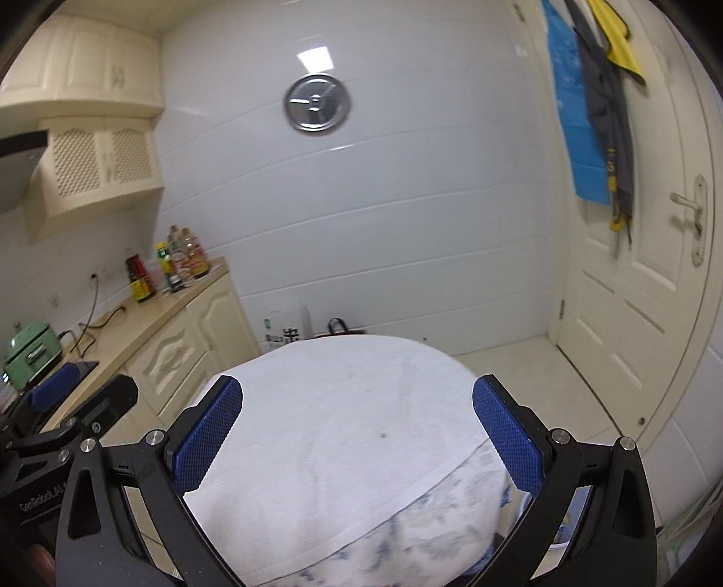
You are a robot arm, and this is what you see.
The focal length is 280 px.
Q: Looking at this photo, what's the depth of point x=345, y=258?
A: The estimated depth of point x=345, y=258 from the camera is 1.24 meters.
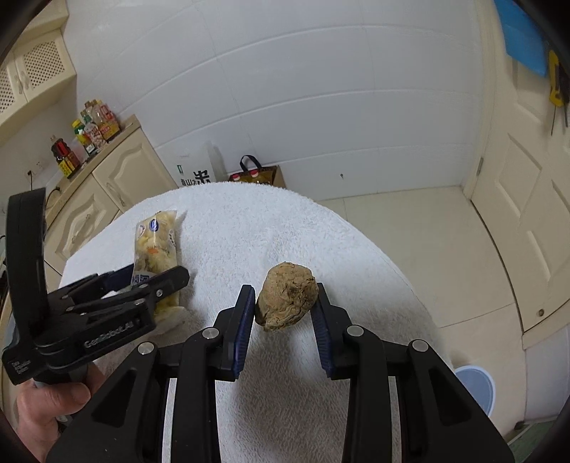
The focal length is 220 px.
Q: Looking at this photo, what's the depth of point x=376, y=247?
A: The estimated depth of point x=376, y=247 from the camera is 0.15 meters.
